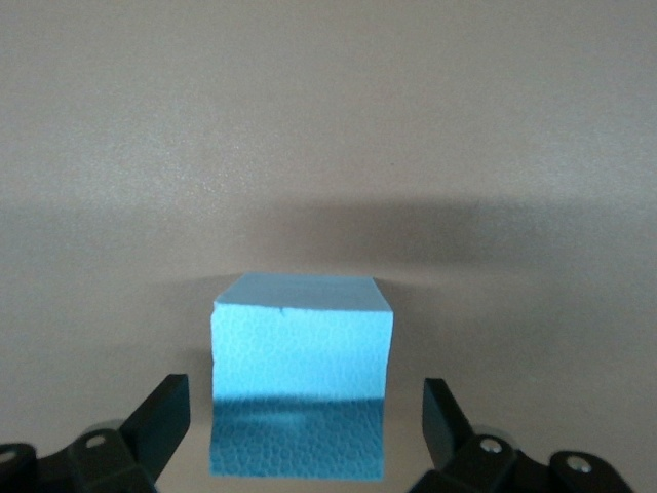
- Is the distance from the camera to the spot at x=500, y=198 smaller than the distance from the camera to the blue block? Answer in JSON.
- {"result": false}
